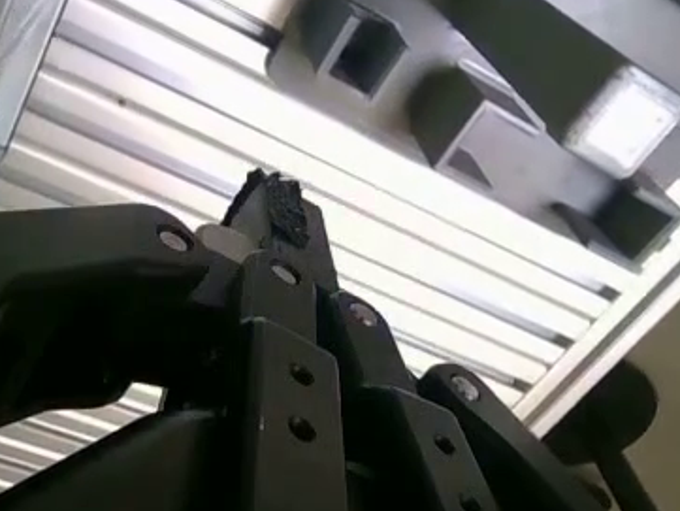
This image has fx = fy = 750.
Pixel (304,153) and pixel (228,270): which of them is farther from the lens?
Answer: Pixel (304,153)
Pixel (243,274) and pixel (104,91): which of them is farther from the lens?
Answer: Pixel (104,91)
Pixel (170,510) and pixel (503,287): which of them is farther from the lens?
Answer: Pixel (503,287)
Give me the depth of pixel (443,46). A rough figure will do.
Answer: 34 centimeters
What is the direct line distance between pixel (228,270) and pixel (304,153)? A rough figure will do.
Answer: 26 centimeters
